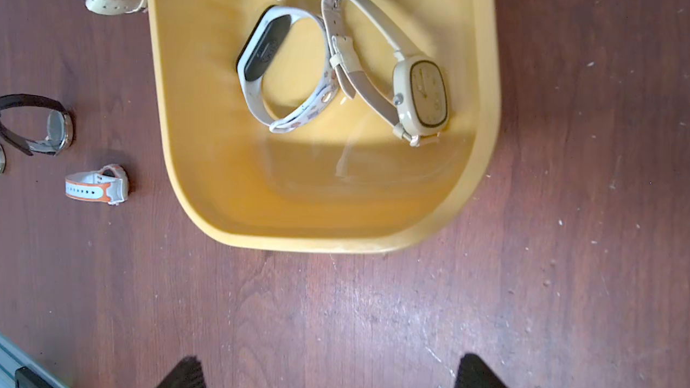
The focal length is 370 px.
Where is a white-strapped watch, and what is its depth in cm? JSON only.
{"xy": [416, 109], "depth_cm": 15.7}
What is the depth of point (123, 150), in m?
0.326
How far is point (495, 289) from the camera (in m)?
0.174
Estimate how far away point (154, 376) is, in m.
0.325
